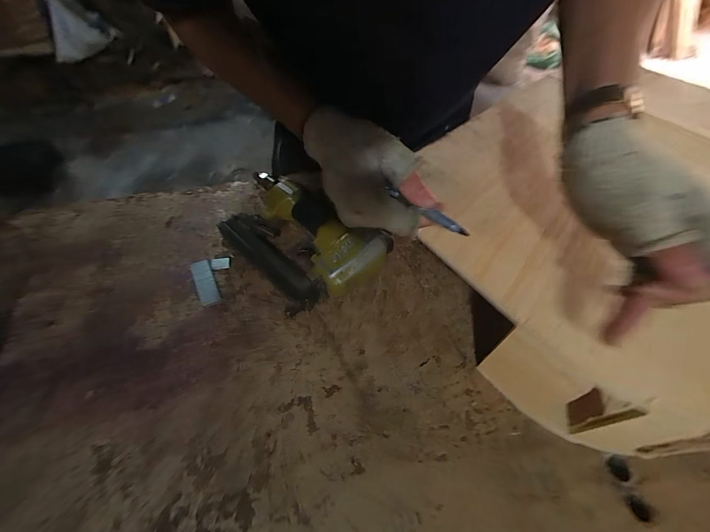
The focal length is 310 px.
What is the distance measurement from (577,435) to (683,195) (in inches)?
9.45

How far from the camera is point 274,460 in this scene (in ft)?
0.992

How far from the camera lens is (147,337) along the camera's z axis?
14.48 inches

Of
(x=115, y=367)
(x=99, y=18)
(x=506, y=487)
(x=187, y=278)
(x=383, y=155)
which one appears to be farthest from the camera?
(x=99, y=18)

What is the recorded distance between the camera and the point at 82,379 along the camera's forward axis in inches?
13.73

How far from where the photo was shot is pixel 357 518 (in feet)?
0.919

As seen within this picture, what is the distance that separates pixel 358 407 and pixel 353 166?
0.245m

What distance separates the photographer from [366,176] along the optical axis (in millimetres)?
256

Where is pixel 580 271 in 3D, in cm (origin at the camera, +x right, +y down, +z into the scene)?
(21.7, 0.5, 30.2)

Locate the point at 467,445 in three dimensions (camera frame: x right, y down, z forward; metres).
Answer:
(0.114, 0.182, 0.318)

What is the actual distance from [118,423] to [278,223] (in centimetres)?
30.2

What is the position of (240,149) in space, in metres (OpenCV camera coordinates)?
(-0.676, -0.684, 1.845)

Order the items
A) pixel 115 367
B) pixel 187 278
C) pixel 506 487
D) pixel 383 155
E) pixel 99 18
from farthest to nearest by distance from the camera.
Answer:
1. pixel 99 18
2. pixel 187 278
3. pixel 115 367
4. pixel 506 487
5. pixel 383 155

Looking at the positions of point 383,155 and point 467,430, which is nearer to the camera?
point 383,155

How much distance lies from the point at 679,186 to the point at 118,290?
0.549m

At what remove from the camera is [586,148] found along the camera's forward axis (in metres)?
0.227

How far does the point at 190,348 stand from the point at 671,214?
438 millimetres

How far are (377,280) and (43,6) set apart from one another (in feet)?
6.068

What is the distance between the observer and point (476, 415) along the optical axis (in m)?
0.336

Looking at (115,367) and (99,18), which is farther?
(99,18)

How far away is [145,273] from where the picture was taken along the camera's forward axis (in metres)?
0.414

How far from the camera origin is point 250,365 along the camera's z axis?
0.358 metres

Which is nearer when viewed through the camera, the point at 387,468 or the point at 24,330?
the point at 387,468
